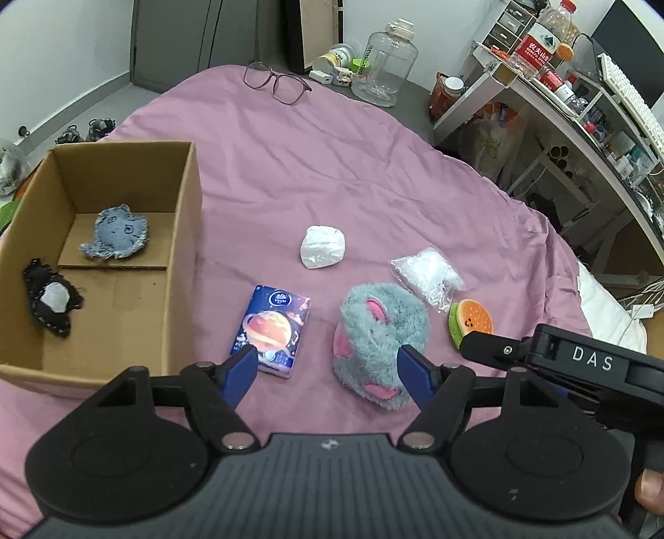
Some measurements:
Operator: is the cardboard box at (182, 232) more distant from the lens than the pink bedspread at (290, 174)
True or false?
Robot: false
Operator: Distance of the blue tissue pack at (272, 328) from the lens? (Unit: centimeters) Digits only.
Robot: 24.9
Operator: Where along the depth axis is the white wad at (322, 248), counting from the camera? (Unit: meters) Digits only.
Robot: 0.306
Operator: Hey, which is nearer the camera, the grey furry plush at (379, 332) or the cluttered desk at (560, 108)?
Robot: grey furry plush
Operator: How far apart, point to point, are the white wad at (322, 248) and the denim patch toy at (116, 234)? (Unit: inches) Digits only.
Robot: 8.0
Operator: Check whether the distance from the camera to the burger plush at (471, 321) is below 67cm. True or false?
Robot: true
